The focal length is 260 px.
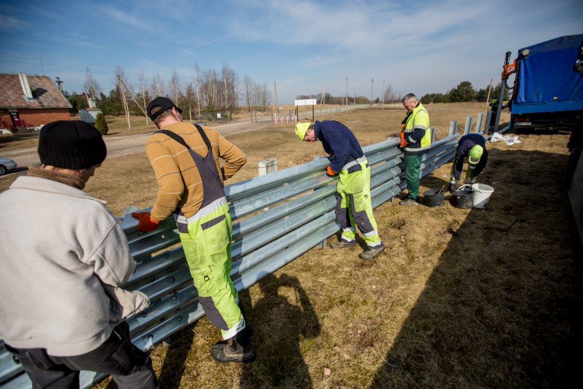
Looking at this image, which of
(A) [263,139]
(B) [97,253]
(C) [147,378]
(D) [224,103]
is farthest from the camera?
(D) [224,103]

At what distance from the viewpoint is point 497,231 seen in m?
4.32

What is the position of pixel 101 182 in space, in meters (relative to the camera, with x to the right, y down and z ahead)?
(-5.98, -0.37, 8.26)

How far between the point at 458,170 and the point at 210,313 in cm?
589

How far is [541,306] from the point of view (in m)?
2.80

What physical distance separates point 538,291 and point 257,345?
321cm

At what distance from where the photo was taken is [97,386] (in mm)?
2152

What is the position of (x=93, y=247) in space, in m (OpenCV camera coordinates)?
(-0.96, 0.26, 1.27)

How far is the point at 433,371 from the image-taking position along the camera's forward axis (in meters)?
2.23

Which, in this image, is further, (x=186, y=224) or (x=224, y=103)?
(x=224, y=103)

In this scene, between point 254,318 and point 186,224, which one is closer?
point 186,224

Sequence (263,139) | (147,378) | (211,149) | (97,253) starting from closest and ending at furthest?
(97,253), (147,378), (211,149), (263,139)

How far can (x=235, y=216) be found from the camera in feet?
8.59

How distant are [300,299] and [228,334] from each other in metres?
1.02

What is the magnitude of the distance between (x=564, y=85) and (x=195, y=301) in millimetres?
14959

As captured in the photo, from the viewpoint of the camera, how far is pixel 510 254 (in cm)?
369

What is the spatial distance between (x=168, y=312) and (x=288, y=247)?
1.62 meters

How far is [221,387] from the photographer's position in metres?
2.17

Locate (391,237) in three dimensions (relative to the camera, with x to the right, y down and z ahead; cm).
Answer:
(164, 70, 429)

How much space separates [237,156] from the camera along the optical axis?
2424mm

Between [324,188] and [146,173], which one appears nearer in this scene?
[324,188]

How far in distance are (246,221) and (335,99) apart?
273ft

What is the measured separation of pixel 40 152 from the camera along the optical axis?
4.15 feet
